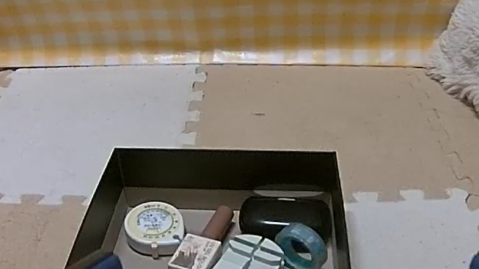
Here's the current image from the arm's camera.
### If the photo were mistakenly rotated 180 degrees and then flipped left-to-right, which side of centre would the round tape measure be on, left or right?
left

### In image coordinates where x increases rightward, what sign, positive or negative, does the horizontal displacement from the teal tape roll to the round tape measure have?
negative

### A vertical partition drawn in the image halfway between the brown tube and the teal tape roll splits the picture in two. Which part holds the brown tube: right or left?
left

